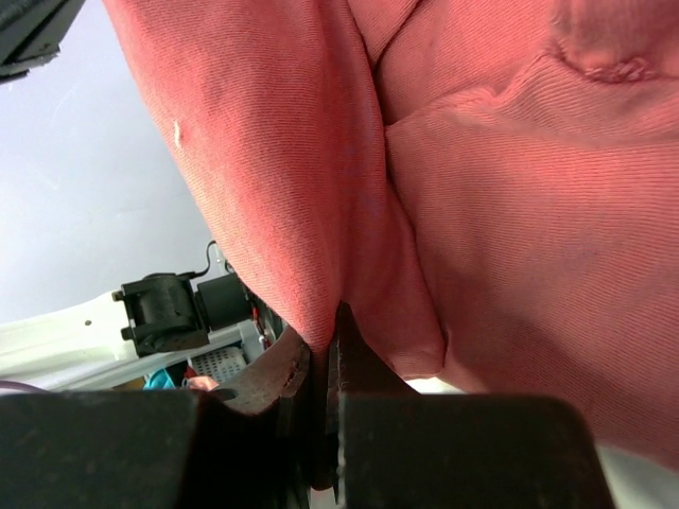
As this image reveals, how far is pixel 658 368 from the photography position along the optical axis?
82mm

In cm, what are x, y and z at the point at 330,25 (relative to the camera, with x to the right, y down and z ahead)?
(-0.4, -7.6, 13.6)

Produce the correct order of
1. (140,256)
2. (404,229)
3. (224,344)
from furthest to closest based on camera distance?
(224,344) > (140,256) > (404,229)

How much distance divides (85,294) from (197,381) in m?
0.251

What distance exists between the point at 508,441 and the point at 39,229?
31.22 inches

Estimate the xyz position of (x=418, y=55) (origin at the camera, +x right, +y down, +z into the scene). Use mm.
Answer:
(23, -61, 125)

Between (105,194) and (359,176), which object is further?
(105,194)

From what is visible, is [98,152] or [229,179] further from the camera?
[98,152]

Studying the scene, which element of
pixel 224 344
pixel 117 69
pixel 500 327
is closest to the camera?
pixel 500 327

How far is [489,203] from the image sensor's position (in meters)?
0.115

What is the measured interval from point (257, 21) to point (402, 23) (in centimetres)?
4.4

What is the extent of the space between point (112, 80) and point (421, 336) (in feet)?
2.109

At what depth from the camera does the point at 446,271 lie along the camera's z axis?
0.146 metres

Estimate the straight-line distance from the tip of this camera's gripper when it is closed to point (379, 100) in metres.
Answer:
0.078

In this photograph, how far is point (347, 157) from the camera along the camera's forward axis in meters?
0.135

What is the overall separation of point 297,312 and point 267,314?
373mm

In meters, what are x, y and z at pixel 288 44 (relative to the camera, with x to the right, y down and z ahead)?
(-0.015, -0.061, 0.119)

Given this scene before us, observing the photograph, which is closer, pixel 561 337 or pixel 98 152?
pixel 561 337

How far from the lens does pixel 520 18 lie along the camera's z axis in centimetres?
8.5

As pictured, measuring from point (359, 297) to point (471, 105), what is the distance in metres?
0.075

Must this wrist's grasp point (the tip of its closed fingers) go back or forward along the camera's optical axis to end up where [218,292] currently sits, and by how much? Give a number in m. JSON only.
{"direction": "forward", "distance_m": 0.347}

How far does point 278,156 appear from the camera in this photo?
0.110m

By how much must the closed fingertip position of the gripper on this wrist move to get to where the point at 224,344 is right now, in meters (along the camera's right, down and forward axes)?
(-0.234, 0.158, 0.707)

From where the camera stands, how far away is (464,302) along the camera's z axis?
14.2cm

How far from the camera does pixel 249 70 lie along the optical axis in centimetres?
11.1

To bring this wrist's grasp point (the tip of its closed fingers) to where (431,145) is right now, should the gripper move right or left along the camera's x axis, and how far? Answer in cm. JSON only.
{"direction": "right", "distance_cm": 3.3}

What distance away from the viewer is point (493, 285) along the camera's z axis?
124mm
